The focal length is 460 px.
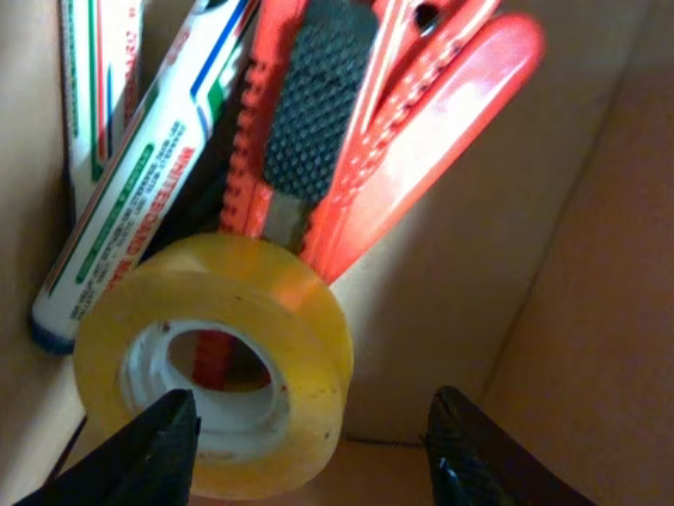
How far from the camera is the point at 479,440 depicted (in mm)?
74

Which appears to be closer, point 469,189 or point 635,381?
point 635,381

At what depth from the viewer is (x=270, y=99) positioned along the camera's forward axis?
3.20 inches

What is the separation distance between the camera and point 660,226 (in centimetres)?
10.1

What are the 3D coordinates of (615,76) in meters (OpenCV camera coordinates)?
(0.067, -0.043, 0.114)

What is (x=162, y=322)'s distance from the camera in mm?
85

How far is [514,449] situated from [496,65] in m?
0.07

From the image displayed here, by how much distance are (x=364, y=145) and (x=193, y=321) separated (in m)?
0.05

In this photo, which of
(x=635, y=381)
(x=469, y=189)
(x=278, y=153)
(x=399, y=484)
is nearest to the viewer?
(x=278, y=153)

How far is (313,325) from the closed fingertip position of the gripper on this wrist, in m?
0.02

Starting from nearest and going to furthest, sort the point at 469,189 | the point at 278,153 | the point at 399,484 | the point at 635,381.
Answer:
1. the point at 278,153
2. the point at 635,381
3. the point at 469,189
4. the point at 399,484

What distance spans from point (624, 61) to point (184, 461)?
13.4cm

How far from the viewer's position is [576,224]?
124 mm

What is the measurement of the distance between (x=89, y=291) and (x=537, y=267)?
0.387ft

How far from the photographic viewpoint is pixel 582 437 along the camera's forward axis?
11.4cm

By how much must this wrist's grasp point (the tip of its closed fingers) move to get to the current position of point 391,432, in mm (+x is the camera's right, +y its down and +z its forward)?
(26, 28, 63)

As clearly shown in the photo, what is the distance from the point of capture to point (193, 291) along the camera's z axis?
81mm

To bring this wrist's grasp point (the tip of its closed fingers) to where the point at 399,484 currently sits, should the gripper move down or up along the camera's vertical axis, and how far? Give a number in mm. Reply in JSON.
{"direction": "down", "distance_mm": 40}

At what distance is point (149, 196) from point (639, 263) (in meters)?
0.11

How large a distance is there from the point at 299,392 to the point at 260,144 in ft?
0.16

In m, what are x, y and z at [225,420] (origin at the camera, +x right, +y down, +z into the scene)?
(-0.024, 0.037, 0.098)

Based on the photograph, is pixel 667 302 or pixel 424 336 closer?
pixel 667 302

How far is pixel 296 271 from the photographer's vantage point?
90 millimetres

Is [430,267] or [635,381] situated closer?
[635,381]

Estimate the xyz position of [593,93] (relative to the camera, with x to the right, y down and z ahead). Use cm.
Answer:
(6.3, -3.9, 11.5)

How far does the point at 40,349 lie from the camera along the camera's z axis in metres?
0.11

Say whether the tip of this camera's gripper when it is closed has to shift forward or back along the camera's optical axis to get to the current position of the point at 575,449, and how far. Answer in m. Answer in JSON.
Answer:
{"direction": "forward", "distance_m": 0.020}
